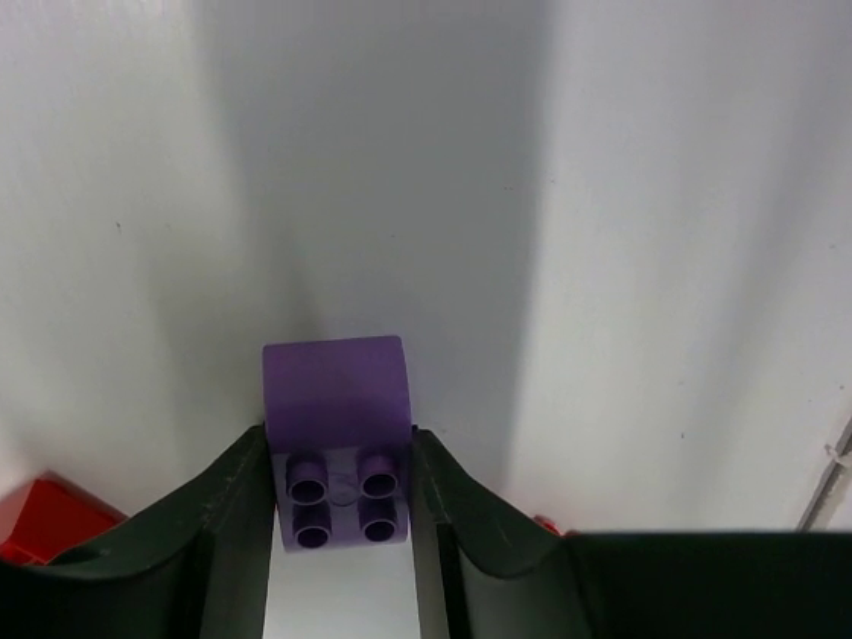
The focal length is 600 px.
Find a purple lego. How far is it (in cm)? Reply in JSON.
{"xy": [336, 396], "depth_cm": 13.1}
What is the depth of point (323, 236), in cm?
12.2
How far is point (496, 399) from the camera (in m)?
0.15
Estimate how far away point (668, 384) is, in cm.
15.7
